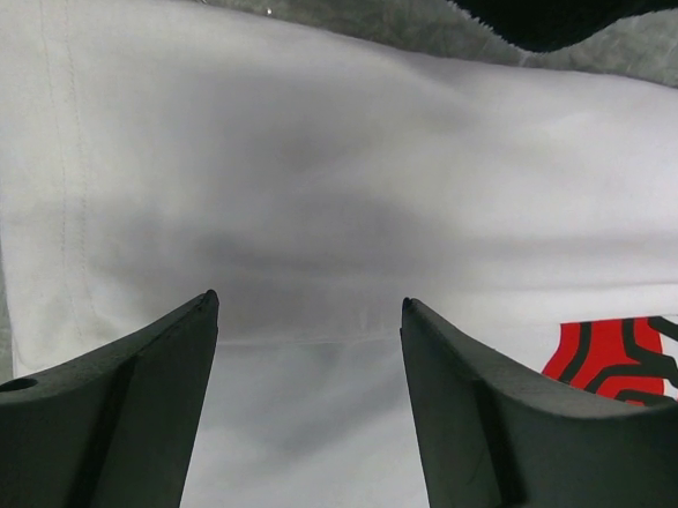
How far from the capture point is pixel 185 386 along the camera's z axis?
11.7cm

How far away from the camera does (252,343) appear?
17.8cm

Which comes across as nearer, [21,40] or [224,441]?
[21,40]

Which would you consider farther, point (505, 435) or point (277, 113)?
point (277, 113)

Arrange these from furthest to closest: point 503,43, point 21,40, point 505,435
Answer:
point 503,43, point 21,40, point 505,435

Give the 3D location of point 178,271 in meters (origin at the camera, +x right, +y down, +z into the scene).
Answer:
(-0.059, 0.007, 0.164)

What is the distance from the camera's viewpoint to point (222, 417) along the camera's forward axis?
0.18 metres

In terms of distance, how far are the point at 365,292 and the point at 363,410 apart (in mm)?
55

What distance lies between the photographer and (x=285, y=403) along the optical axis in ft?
0.62

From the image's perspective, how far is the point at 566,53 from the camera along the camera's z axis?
0.18 m

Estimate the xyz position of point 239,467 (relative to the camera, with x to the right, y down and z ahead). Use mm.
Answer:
(-43, 91, 192)

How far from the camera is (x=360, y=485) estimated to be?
0.21 meters

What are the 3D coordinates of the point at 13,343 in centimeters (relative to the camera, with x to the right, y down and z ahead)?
(-11.7, 3.2, 15.7)

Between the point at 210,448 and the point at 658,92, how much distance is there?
0.787 feet

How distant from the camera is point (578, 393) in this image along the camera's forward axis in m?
0.08

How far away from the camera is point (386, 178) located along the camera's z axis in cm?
17.3

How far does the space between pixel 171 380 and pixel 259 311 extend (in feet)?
0.23

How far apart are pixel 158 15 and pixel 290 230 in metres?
0.08

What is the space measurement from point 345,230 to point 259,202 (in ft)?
0.11

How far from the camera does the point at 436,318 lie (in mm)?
123

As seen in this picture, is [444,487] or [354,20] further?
[354,20]

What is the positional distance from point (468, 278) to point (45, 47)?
6.84 inches

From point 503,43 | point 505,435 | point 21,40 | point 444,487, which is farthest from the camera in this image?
point 503,43
